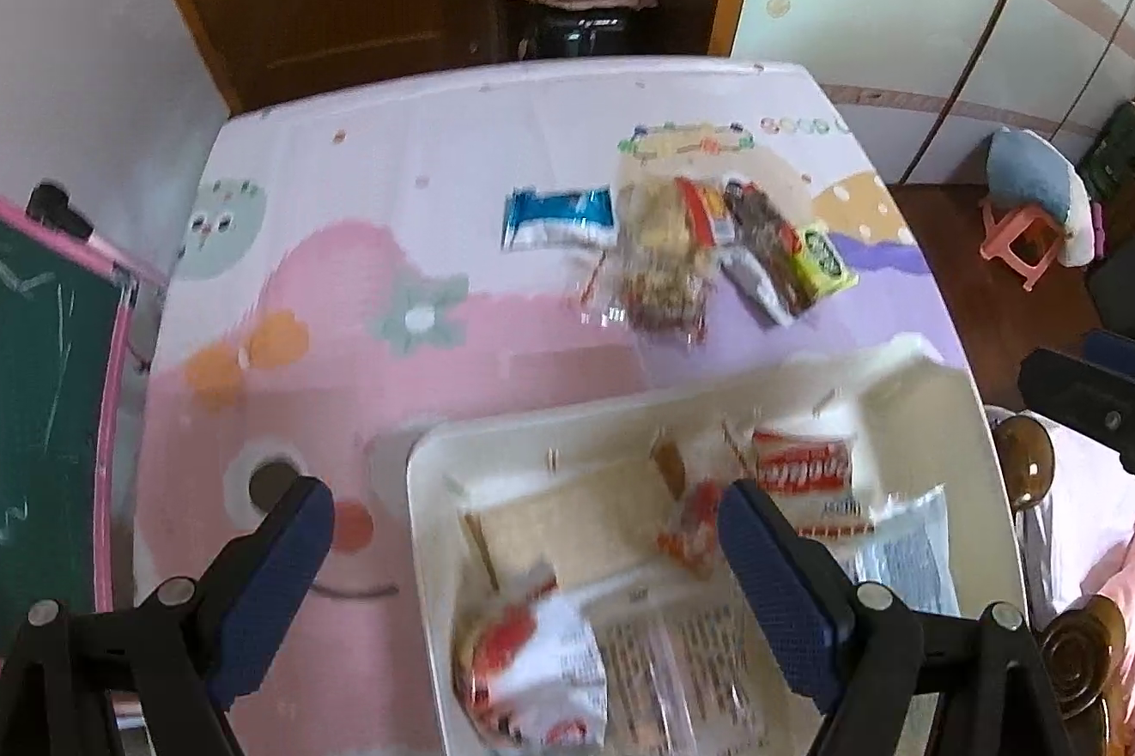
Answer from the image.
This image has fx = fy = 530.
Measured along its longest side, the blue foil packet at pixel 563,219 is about 80 mm.
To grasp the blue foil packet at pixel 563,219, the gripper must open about 40 mm.
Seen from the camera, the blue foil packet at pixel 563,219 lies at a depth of 364 mm.
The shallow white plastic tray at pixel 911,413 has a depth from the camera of 273 mm.
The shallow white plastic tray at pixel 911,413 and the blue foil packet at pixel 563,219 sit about 275 mm from each other.
